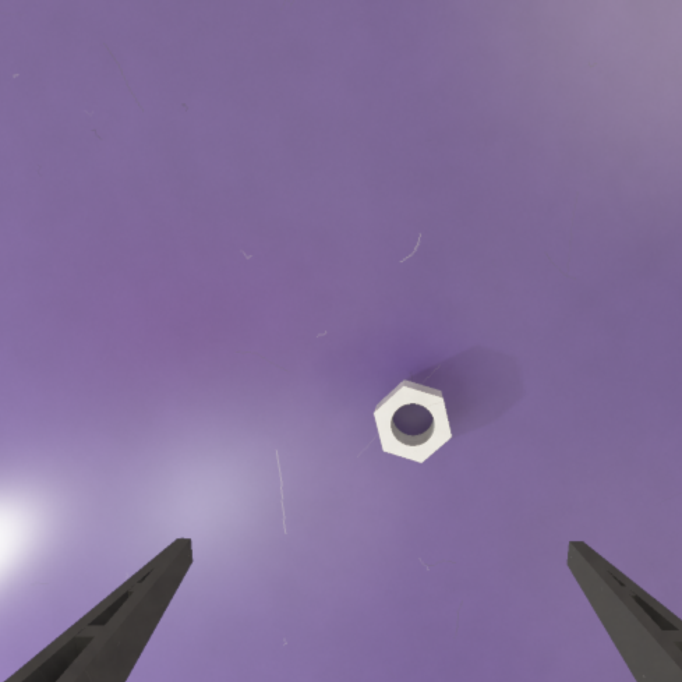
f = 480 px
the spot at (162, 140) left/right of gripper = left
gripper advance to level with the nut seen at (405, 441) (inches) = 3.7
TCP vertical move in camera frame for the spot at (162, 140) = up
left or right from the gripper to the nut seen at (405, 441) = right
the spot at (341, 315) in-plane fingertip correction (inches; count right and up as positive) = (-0.7, 2.2)
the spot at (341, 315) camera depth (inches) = 9.1
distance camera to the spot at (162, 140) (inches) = 8.9
